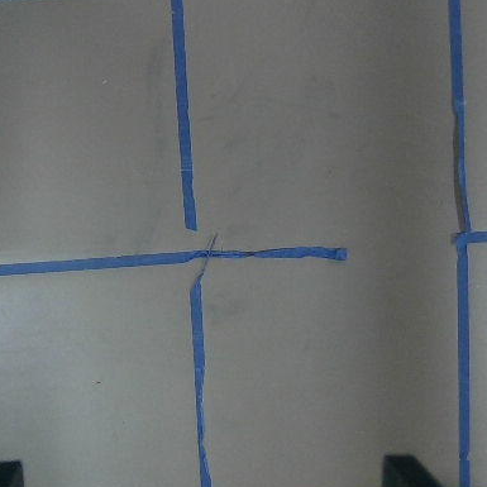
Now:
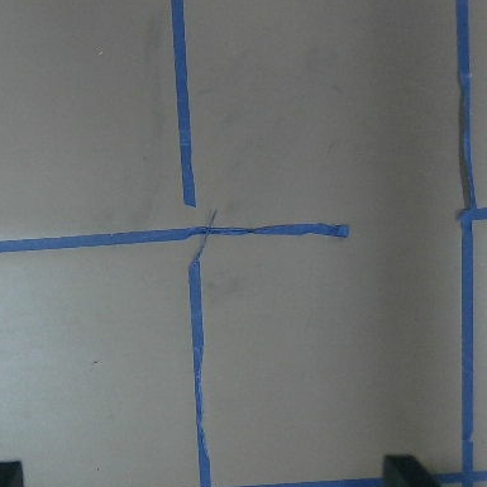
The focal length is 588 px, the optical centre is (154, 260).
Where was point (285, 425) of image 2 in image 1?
[285, 444]
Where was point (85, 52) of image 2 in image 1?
[89, 81]
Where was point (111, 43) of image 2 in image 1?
[114, 72]
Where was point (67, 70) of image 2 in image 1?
[71, 98]
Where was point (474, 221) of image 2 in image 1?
[470, 245]
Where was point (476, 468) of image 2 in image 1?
[473, 486]
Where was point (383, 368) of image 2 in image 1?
[381, 388]
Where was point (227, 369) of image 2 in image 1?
[227, 390]
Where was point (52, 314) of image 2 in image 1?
[56, 335]
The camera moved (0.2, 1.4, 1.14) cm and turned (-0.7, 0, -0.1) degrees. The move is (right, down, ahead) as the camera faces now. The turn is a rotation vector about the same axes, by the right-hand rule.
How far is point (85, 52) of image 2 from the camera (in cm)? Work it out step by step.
In image 1: (89, 81)
Lens distortion: small
With the camera's turn undone = (89, 81) rotated by (0.7, 0, 0.1) degrees = (89, 73)
Parallax in y = 73 - 52 = 21 px
Pixels from centre = 73 - 260 = -187 px
Depth = (focal length * move down - pixels from centre * move ahead) / parallax = (588 * 1.4 - (-187) * 1.14) / 21 = (823.2 - (-213.18)) / 21 = 1036.38 / 21 = 49.4 cm
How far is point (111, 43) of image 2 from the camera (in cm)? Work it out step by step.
In image 1: (114, 72)
Lens distortion: small
With the camera's turn undone = (114, 72) rotated by (0.7, 0, 0.1) degrees = (114, 64)
Parallax in y = 64 - 43 = 21 px
Pixels from centre = 64 - 260 = -196 px
Depth = (focal length * move down - pixels from centre * move ahead) / parallax = (588 * 1.4 - (-196) * 1.14) / 21 = (823.2 - (-223.44)) / 21 = 1046.64 / 21 = 49.8 cm
